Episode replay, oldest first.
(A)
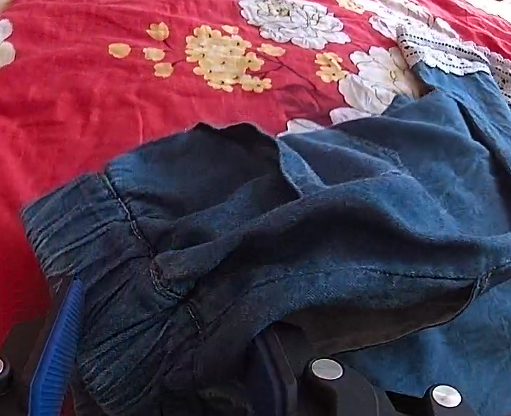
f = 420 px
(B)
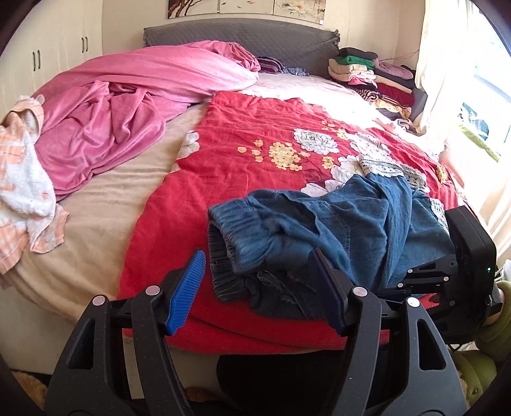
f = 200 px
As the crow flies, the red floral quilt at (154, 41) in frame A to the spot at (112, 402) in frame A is 28.6 centimetres.
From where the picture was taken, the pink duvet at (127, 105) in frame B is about 37.8 centimetres away.
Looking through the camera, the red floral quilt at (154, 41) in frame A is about 31.8 centimetres away.
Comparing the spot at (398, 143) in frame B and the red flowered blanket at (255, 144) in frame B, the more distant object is the spot at (398, 143) in frame B.
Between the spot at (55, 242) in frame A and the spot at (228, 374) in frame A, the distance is 8.0 centimetres.
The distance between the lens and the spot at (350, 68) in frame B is 137.0 centimetres.
